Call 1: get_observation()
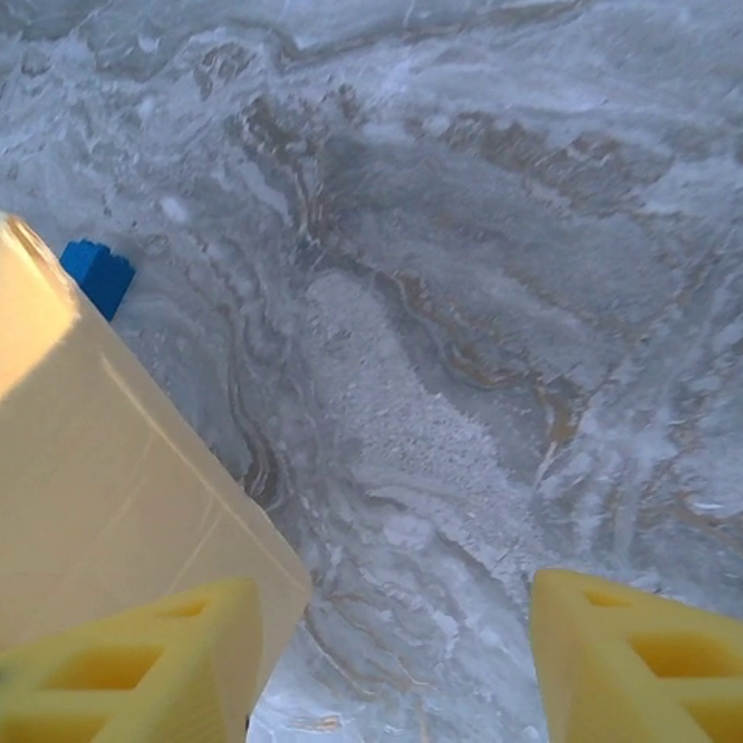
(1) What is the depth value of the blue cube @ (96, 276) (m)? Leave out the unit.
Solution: 0.381
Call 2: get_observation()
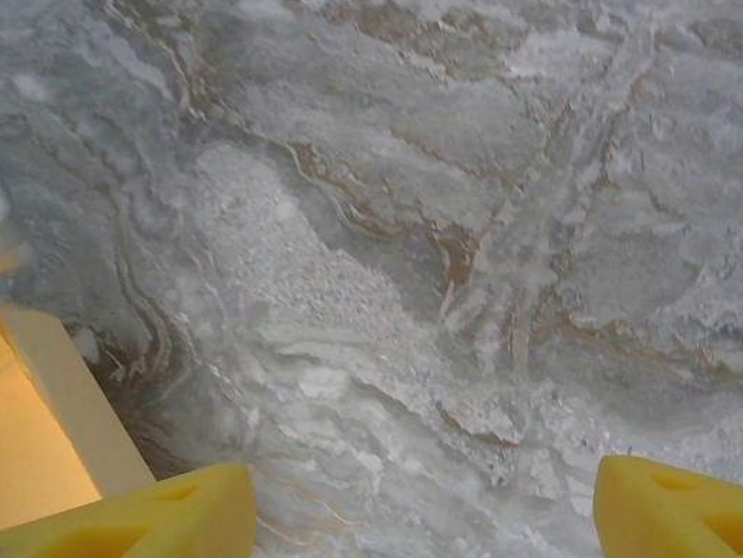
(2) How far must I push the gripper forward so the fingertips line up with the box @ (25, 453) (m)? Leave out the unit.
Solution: 0.131
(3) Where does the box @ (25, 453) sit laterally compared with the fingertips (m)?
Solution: left by 0.187
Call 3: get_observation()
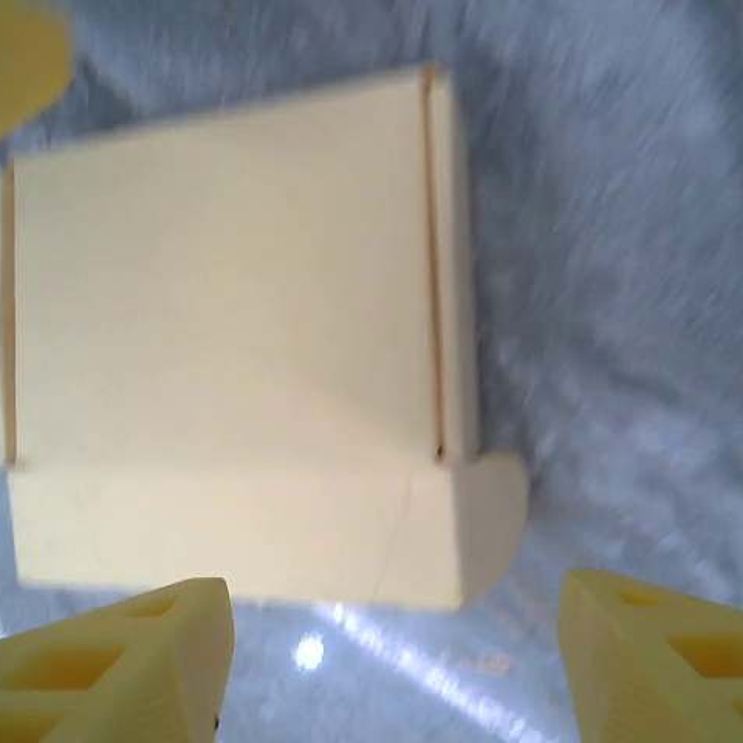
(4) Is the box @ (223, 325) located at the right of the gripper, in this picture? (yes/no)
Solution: No.
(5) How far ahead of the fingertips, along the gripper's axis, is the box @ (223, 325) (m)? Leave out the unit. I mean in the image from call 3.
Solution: 0.093
